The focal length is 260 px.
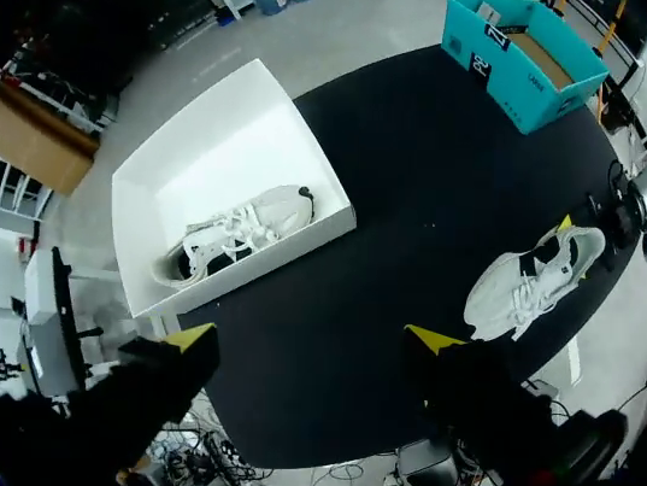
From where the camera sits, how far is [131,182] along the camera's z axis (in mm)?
427

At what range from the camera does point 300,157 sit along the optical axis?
0.439 meters

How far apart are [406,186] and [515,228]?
216 mm

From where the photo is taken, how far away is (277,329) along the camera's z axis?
0.408 metres

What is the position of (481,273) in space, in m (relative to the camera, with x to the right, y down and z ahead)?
(0.260, 0.049, 0.357)

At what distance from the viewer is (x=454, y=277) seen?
1.200 ft

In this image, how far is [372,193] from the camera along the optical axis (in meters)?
0.411

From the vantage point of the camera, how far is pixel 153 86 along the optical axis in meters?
1.762

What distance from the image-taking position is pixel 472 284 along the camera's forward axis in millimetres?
358

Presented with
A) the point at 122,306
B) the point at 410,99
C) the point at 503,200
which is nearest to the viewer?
the point at 503,200

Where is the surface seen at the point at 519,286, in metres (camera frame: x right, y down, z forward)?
(0.284, 0.062, 0.281)

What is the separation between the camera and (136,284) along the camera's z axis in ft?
1.150

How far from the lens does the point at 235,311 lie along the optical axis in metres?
0.426

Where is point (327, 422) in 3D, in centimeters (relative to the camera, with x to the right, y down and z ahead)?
(1.2, 31.5, 36.6)

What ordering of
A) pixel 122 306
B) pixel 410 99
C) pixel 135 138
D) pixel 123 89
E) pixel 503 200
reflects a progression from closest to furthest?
1. pixel 503 200
2. pixel 410 99
3. pixel 122 306
4. pixel 135 138
5. pixel 123 89

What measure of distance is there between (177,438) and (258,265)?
5.544ft

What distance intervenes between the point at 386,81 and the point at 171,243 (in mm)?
569

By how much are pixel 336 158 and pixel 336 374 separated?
0.368m

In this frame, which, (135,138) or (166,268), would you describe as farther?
(135,138)

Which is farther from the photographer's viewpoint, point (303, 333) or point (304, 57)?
point (304, 57)

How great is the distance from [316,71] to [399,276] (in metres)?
1.541

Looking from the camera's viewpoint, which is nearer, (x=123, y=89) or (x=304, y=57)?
(x=304, y=57)

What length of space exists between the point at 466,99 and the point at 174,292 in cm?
71.1
